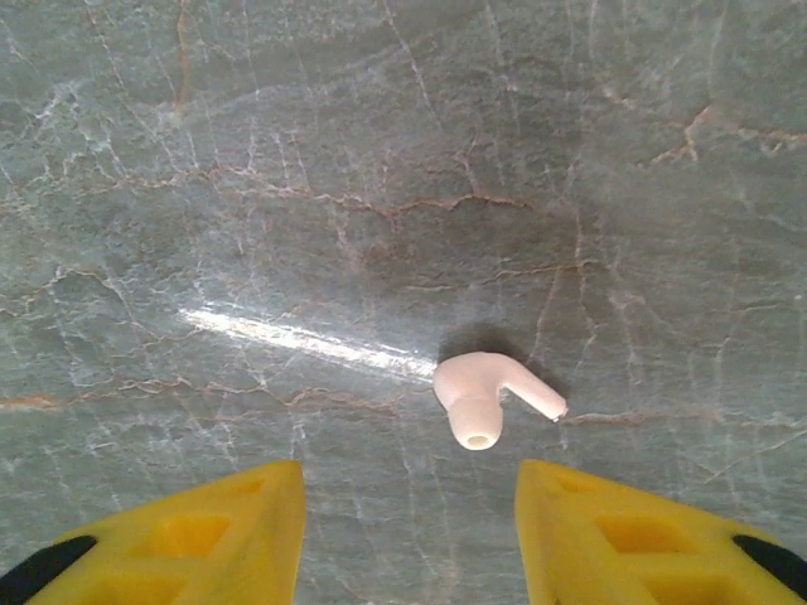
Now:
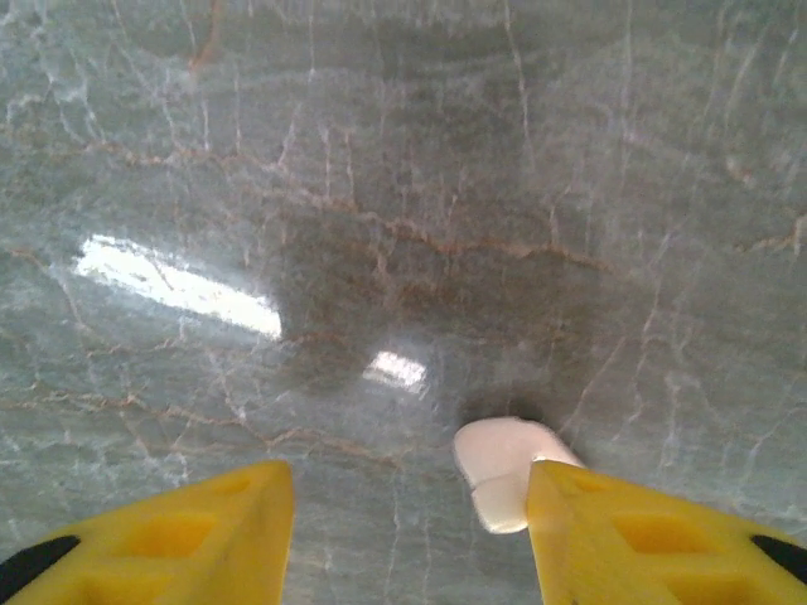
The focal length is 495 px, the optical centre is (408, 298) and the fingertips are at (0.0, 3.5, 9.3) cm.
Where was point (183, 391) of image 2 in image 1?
[215, 367]
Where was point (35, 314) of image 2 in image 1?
[104, 319]
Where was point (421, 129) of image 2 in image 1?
[346, 118]
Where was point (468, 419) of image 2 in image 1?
[442, 360]
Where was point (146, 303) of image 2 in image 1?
[177, 297]
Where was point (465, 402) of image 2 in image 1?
[438, 346]
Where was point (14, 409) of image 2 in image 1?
[101, 399]
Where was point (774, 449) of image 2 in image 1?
[738, 354]
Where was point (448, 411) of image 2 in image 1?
[425, 356]
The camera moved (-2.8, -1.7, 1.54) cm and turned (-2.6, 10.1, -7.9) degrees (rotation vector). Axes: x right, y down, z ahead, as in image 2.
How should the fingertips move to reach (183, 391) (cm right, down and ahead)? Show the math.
Match in image 1: (215, 367)
Lens distortion: small
Without the rotation = (215, 367) rotated by (2.6, -10.1, 7.9) degrees = (100, 314)
Disparity in x = 100 - 183 = -83 px
Pixels from centre = 100 - 408 = -308 px
Depth = (focal length * move right - pixels from centre * move ahead) / disparity = (495 * (-2.8) - (-308) * 1.54) / (-83) = (-1386 - (-474.32)) / (-83) = -911.68 / (-83) = 11.0 cm
Right of the camera = (x - centre x) * depth / focal length = (183 - 408) * 11.0 / 495 = -5.0 cm
Down from the camera = (y - centre y) * depth / focal length = (391 - 298) * 11.0 / 495 = 2.1 cm
Offset = (right, down, depth) - fingertips = (-5.0, 2.1, 11.0) - (0.0, 3.5, 9.3) = (-5.0, -1.4, 1.7) cm
Would closing now pinch that exact spot? no
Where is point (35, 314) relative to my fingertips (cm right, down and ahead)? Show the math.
Match in image 1: (104, 319)
Lens distortion: small
Without the rotation = (104, 319) rotated by (2.6, -10.1, 7.9) degrees = (-31, 243)
Disparity in y = 243 - 314 = -71 px
Pixels from centre = 243 - 298 = -55 px
Depth = (focal length * move down - pixels from centre * move ahead) / disparity = (495 * (-1.7) - (-55) * 1.54) / (-71) = (-841.5 - (-84.7)) / (-71) = -756.8 / (-71) = 10.7 cm
Right of the camera = (x - centre x) * depth / focal length = (35 - 408) * 10.7 / 495 = -8.1 cm
Down from the camera = (y - centre y) * depth / focal length = (314 - 298) * 10.7 / 495 = 0.3 cm
Offset = (right, down, depth) - fingertips = (-8.1, 0.3, 10.7) - (0.0, 3.5, 9.3) = (-8.1, -3.2, 1.4) cm
Would closing now pinch that exact spot? no
